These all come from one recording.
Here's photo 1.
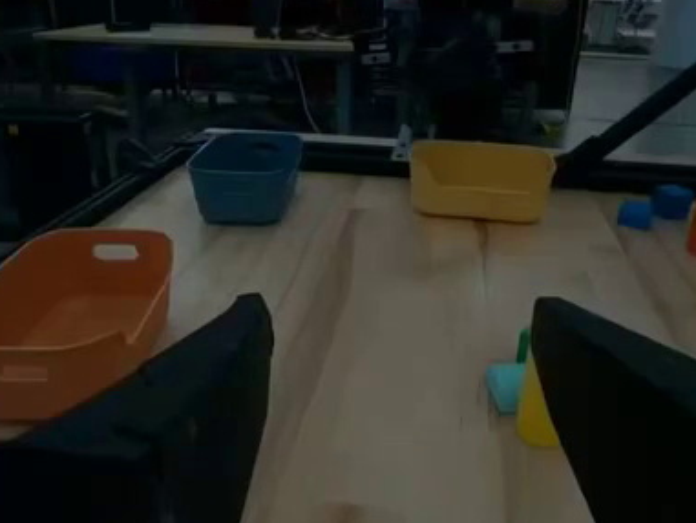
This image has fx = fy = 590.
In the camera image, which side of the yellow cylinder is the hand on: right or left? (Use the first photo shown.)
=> left
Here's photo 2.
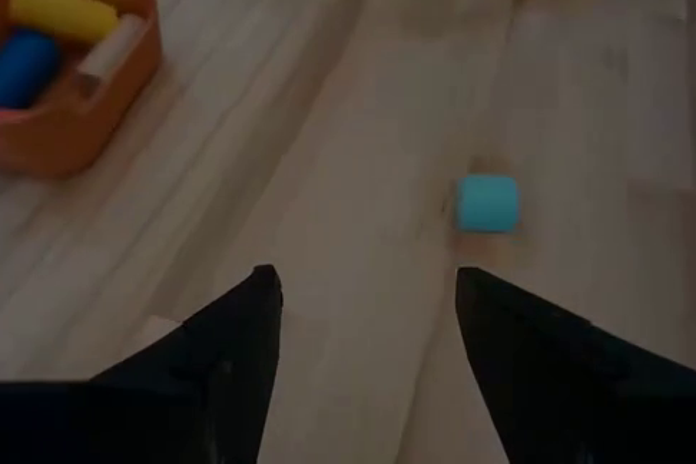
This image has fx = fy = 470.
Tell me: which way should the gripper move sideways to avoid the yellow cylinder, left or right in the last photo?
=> right
